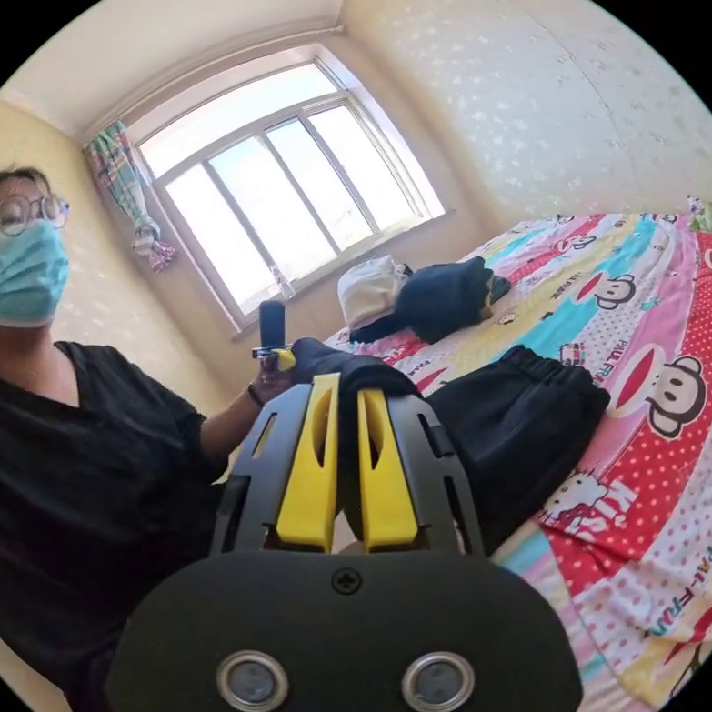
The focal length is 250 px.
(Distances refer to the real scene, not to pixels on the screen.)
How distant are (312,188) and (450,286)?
1.64m

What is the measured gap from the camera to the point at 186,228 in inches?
58.61

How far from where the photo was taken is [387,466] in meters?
0.07

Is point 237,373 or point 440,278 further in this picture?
point 237,373

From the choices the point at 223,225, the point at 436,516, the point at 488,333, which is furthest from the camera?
the point at 223,225

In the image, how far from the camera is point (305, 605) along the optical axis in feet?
0.11

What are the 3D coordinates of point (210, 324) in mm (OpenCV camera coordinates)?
(-1016, -246, 1615)

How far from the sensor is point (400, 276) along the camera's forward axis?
0.92 meters

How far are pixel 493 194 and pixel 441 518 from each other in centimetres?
224.0

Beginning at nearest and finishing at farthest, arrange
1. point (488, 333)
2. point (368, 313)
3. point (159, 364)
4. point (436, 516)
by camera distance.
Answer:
point (436, 516), point (488, 333), point (368, 313), point (159, 364)

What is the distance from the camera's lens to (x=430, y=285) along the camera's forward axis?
716 millimetres

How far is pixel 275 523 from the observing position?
0.06 metres

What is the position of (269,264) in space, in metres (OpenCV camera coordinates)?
(-0.622, -0.685, 1.754)

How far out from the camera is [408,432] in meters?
0.09

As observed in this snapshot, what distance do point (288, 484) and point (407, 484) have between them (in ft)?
0.12

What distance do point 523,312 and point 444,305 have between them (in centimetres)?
21.5

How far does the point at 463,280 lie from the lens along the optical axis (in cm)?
66.4

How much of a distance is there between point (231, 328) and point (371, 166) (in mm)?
1718

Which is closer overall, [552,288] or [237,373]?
[552,288]

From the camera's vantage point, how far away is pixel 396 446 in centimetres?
8.0

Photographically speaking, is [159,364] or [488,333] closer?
[488,333]

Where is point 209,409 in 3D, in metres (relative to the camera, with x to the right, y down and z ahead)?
(-0.929, 0.322, 1.424)

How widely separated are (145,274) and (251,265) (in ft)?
2.58
